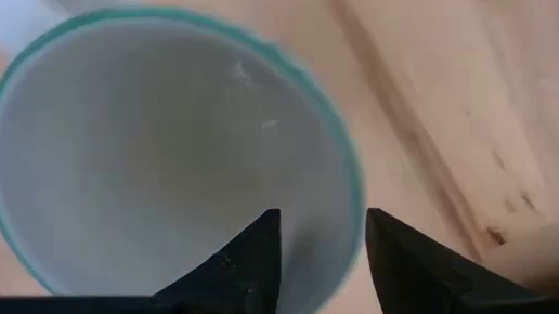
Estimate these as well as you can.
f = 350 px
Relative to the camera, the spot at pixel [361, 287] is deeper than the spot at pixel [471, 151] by 37 millimetres.
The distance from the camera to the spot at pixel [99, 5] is 172 millimetres.
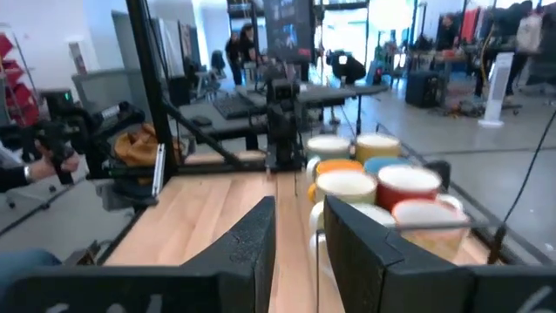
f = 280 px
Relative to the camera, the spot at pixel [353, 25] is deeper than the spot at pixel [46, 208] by 3020 millimetres.
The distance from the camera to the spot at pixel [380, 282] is 62 millimetres.
